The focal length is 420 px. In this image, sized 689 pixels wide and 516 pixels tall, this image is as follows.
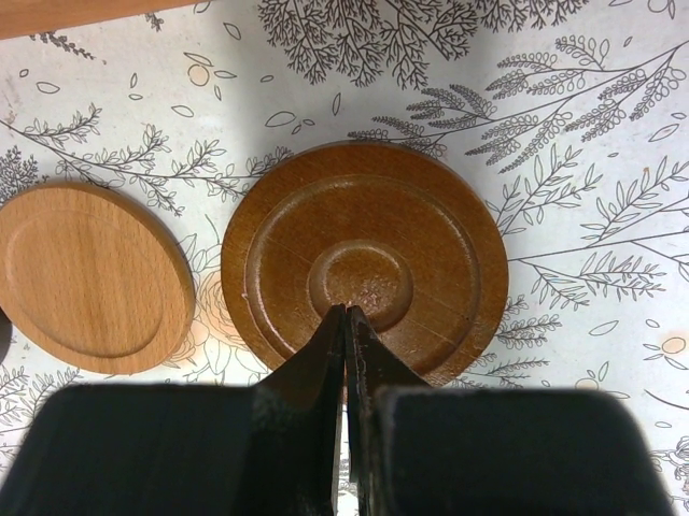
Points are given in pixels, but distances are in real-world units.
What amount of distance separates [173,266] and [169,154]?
0.143ft

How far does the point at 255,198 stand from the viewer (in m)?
0.150

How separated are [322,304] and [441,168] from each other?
0.228 feet

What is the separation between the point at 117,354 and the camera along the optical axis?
0.624ft

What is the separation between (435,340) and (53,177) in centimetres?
16.6

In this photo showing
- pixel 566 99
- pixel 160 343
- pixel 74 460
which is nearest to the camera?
pixel 74 460

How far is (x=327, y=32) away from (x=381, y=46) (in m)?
0.018

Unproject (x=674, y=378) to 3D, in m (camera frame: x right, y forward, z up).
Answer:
(0.137, 0.174, -0.049)

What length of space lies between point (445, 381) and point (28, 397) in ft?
0.692

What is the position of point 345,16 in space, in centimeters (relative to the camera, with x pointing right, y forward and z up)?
(-0.1, 13.5, 8.0)

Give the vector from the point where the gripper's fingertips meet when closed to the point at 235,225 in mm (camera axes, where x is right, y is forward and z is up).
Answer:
(-41, 5, 32)

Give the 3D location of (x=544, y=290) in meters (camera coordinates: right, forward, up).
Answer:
(0.077, 0.165, -0.011)

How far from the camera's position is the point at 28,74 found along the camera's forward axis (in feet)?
0.499

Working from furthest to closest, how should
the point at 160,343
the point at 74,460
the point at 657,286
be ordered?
the point at 160,343, the point at 657,286, the point at 74,460

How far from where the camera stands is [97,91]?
15.2 cm

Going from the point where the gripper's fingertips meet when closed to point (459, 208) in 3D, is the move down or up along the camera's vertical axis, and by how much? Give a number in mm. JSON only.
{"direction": "up", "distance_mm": 37}

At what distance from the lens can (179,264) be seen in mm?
171

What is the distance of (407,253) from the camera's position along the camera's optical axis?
0.155 m

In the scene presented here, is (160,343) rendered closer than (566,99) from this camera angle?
No

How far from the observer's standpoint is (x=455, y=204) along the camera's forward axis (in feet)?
0.471

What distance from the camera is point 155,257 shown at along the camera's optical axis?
0.167m

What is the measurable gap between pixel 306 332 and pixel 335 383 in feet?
0.306

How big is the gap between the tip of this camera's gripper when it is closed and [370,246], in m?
0.027

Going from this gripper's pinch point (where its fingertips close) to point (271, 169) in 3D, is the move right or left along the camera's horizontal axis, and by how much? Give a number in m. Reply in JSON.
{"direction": "left", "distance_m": 0.026}

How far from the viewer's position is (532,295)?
0.545ft

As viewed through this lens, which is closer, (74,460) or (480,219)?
(74,460)
